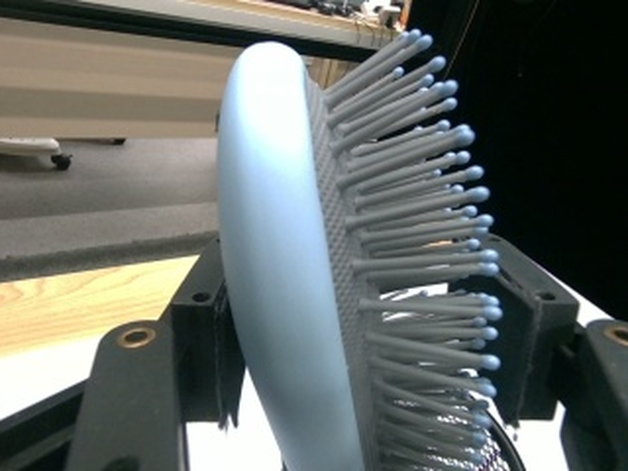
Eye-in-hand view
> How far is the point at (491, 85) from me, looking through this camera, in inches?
Approx. 50.4 inches.
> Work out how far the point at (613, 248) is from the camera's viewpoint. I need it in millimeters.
Approx. 1074 millimeters.
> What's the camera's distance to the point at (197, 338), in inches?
Approx. 3.0 inches.
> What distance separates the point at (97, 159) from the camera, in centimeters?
Approx. 173.1 centimeters.
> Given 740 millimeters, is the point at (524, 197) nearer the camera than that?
No.
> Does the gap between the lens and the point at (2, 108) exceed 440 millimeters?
Yes.
